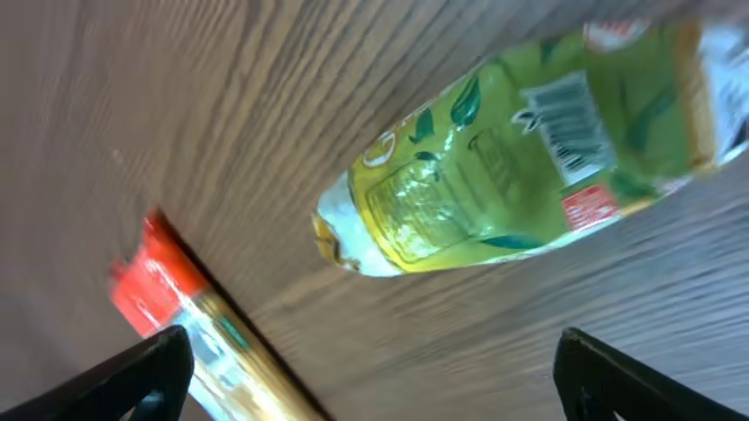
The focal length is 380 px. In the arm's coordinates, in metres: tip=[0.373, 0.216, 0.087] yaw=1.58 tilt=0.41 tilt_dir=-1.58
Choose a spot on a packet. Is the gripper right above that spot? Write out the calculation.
Packet: at (514, 164)
Where the gripper would land: (429, 250)
Gap right in the picture ≈ 0.024 m
Gap up in the picture ≈ 0.035 m
Picture right, in the arm's axes = (cos(yaw), sin(yaw)) = (cos(1.58), sin(1.58)) = (-0.009, 1.000)
Picture up, in the arm's axes = (-sin(yaw), cos(yaw)) = (-1.000, -0.009)
Move = gap right × picture right + gap up × picture up = 0.024 × (-0.009, 1.000) + 0.035 × (-1.000, -0.009) = (-0.035, 0.024) m
Goal = tip + move = (0.373, 0.216) + (-0.035, 0.024) = (0.338, 0.240) m
Distance to move = √((-0.035)² + 0.024²) = 0.042 m
Lined up (within 0.02 m)? 0.042 ≥ 0.02, so no
